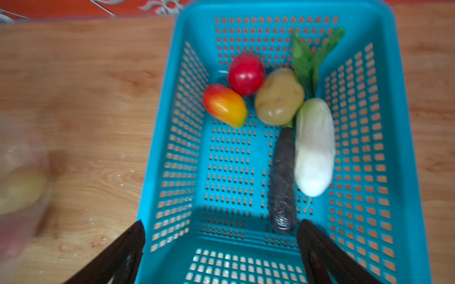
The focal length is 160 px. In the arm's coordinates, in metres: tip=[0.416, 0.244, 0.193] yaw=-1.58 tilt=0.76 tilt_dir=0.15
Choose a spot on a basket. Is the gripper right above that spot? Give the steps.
Basket: at (403, 123)
Where the gripper would land: (236, 201)
Offset right in the image ≈ 0.173 m
Offset up in the image ≈ 0.076 m
Image right, in the arm's axes = (cos(yaw), sin(yaw)) = (cos(-1.58), sin(-1.58)) = (-0.009, -1.000)
Image up, in the arm's axes = (-sin(yaw), cos(yaw)) = (1.000, -0.009)
Move = offset right × image right + offset up × image up = 0.173 × (-0.009, -1.000) + 0.076 × (1.000, -0.009) = (0.074, -0.174) m
New position = tip + move = (0.416, 0.244) + (0.074, -0.174) = (0.490, 0.070) m
Length of the move = √(0.074² + (-0.174)²) = 0.189 m
Lined up (within 0.02 m)? 0.189 ≥ 0.02, so no
